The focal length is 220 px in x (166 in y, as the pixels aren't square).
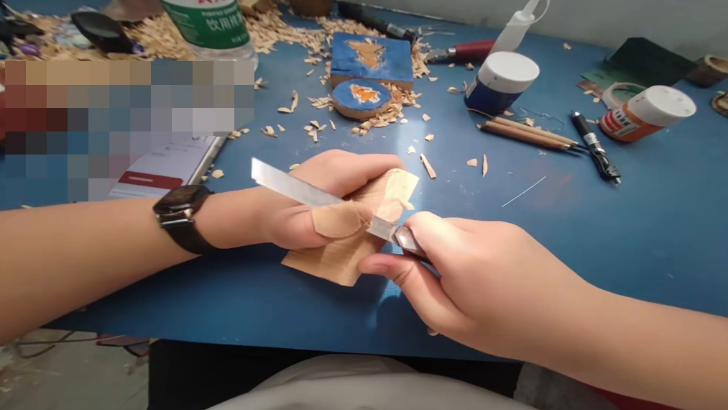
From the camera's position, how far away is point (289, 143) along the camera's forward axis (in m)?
0.249

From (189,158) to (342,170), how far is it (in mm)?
167

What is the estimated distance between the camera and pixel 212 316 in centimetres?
17.0

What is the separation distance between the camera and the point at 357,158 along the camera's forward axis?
14.4 cm

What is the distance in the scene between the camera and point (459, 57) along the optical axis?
0.329 meters

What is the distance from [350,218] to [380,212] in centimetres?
3.4

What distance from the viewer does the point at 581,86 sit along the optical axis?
0.328 meters

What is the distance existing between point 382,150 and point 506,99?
17.2 centimetres

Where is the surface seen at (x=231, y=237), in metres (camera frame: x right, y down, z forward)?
(-0.082, 0.028, 0.146)

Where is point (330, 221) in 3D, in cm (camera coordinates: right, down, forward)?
(-1.4, 0.9, 9.4)

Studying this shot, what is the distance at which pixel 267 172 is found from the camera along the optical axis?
0.108m

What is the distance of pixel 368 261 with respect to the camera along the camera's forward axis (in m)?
0.113

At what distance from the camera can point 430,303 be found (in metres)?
0.103

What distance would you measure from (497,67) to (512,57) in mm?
30

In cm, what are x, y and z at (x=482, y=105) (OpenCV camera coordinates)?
(14.6, -16.1, 27.6)

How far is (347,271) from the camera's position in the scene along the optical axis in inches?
4.43

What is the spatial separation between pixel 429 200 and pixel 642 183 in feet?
0.925
